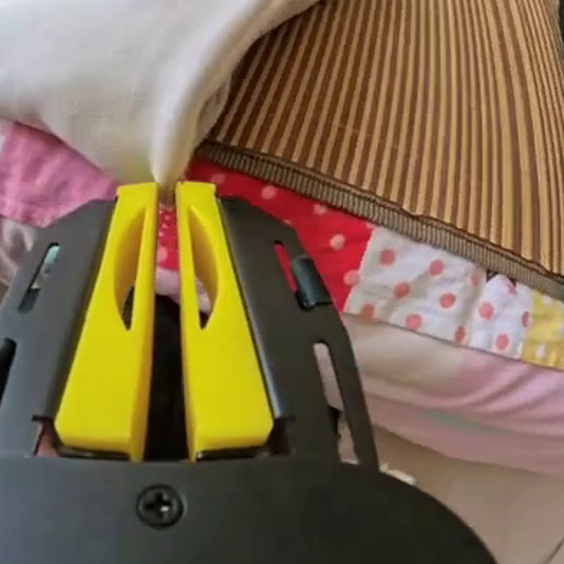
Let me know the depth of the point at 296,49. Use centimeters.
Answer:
28.0 centimeters
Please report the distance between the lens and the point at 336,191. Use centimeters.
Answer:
25.2 centimeters
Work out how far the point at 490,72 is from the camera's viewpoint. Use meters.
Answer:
0.311 meters
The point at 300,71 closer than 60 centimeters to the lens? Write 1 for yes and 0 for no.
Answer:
1
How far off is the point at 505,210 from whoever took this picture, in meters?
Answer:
0.273 meters
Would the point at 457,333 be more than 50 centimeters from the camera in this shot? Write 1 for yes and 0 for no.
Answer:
0
